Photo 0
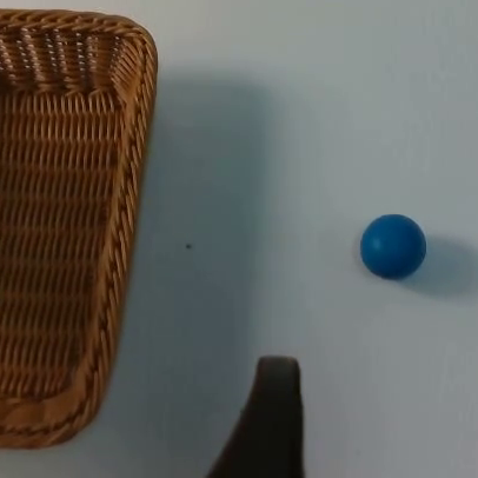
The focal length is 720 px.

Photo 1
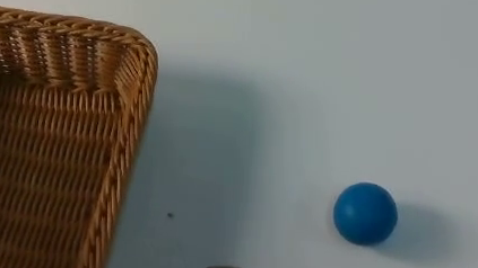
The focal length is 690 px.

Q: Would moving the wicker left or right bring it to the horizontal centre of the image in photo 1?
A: Right
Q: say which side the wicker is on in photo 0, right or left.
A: Left
